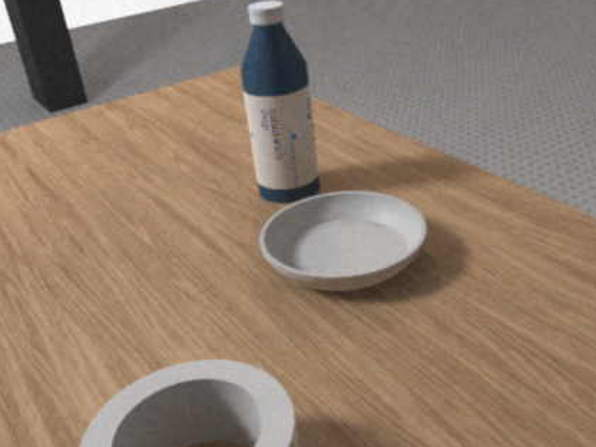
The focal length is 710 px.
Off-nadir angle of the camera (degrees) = 61
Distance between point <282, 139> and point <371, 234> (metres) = 0.12
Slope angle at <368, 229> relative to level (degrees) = 0
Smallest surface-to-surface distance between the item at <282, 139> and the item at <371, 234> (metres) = 0.05
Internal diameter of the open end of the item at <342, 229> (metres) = 0.13
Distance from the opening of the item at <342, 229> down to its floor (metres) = 0.02
